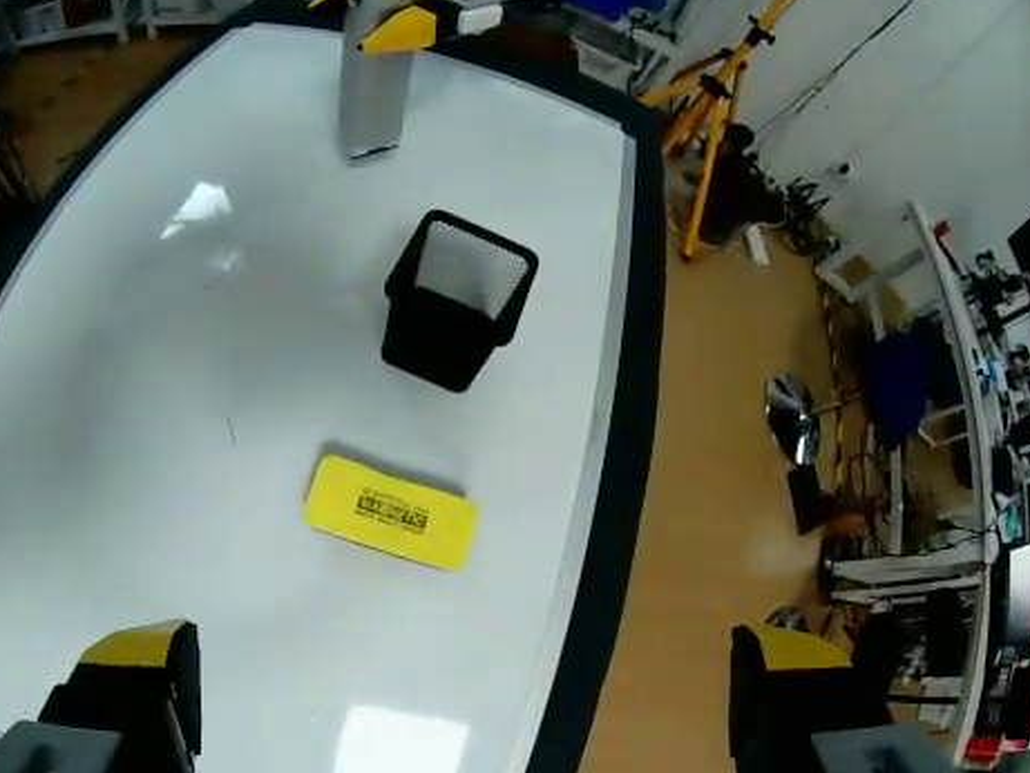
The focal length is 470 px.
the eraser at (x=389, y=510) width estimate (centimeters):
5
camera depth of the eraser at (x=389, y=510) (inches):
12
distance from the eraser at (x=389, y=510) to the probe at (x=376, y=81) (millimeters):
302
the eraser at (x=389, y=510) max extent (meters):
0.11
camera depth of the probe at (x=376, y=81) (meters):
0.27
